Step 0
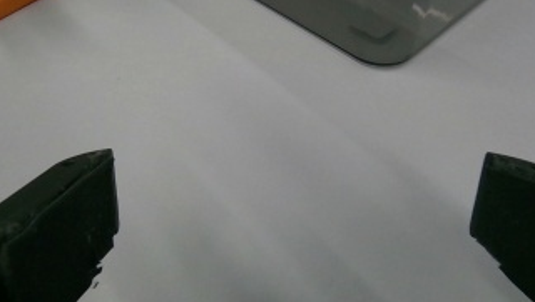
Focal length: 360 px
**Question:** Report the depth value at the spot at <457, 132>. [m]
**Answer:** 0.170

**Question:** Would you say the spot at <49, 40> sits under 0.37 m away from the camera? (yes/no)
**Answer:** Yes

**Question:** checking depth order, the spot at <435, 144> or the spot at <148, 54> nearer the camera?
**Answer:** spot at <435, 144>

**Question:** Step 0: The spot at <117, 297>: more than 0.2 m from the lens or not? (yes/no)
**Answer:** No

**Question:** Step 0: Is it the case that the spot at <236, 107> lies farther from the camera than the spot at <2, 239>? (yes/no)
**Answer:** Yes

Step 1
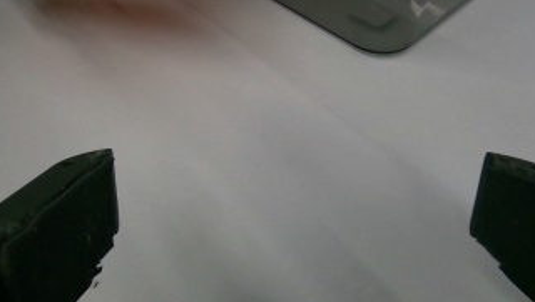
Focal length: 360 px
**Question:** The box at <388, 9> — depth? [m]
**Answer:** 0.208

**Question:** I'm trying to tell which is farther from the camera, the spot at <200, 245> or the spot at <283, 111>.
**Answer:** spot at <283, 111>

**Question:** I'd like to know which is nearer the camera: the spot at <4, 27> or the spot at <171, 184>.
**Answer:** spot at <171, 184>

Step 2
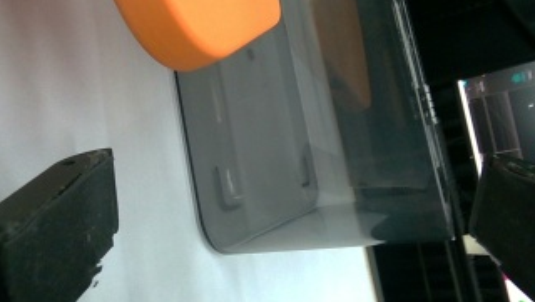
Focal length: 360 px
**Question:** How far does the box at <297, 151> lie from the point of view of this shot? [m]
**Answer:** 0.139

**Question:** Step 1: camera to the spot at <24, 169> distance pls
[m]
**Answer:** 0.161

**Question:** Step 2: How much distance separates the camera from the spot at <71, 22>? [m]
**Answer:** 0.120

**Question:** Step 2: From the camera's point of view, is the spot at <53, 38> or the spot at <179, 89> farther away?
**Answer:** spot at <179, 89>

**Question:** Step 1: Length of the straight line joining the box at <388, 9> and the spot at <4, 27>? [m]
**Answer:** 0.239

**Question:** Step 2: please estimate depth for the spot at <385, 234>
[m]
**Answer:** 0.131

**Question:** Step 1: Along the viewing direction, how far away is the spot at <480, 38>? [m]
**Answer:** 0.193

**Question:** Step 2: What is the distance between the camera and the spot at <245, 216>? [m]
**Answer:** 0.151

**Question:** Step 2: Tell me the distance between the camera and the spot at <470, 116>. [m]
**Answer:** 1.402

